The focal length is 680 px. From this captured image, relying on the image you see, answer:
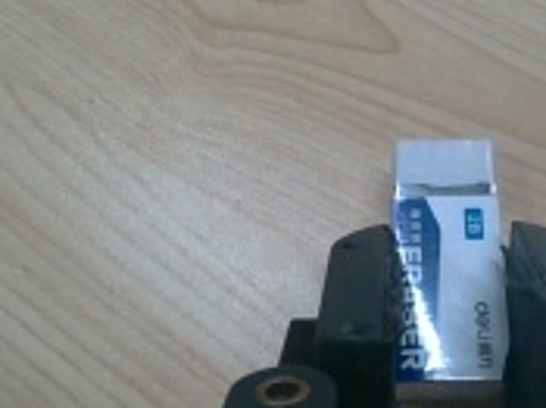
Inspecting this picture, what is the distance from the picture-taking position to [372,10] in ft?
0.485

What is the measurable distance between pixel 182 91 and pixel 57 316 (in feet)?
0.167

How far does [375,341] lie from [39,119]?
102mm

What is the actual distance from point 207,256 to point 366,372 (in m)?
0.059

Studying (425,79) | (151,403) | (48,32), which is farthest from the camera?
(48,32)

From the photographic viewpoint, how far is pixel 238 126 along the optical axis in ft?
0.455

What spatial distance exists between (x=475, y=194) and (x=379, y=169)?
0.034 meters

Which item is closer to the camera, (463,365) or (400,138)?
(463,365)

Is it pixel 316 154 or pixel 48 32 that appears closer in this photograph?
pixel 316 154

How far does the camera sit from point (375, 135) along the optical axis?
0.131 m

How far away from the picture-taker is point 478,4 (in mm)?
143

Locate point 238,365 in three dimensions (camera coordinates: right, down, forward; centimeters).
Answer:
(-0.5, 2.7, 11.4)

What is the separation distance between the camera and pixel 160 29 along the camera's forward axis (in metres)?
0.156

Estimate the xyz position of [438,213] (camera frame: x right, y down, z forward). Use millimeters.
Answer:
(24, 1, 94)

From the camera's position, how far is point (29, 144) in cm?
14.6

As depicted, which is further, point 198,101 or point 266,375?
point 198,101

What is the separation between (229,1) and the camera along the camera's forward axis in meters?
0.157

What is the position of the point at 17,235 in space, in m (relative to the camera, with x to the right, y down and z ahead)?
(-0.046, 0.006, 0.136)

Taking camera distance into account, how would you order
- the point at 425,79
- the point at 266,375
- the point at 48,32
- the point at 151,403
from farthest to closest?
the point at 48,32 → the point at 425,79 → the point at 151,403 → the point at 266,375

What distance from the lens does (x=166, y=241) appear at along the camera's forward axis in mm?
129

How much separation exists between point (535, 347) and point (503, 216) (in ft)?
0.118

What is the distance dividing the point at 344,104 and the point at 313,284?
3.9 centimetres

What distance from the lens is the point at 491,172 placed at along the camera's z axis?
10.0 centimetres
